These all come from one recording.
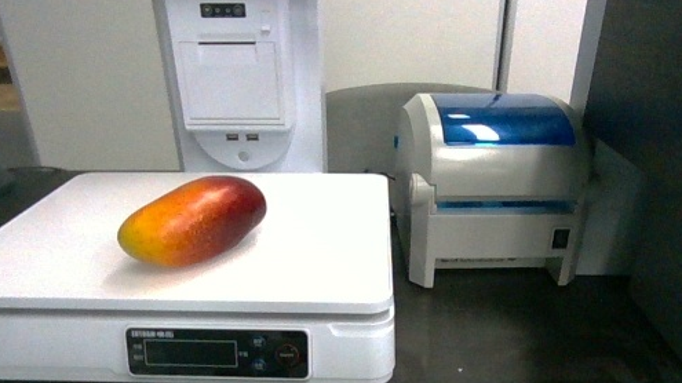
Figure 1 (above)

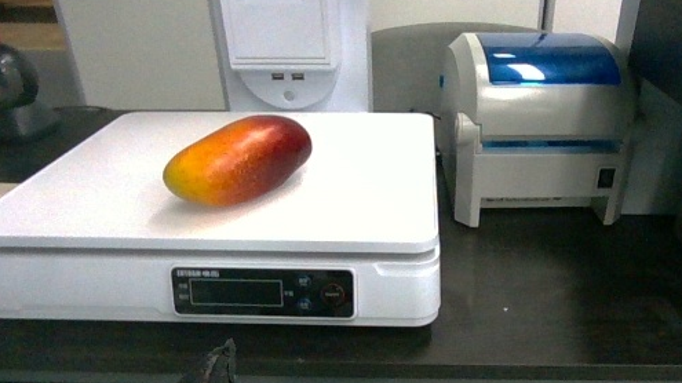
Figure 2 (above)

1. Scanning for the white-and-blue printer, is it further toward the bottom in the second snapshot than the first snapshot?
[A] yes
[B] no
B
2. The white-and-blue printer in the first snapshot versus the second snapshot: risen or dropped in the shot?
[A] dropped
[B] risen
A
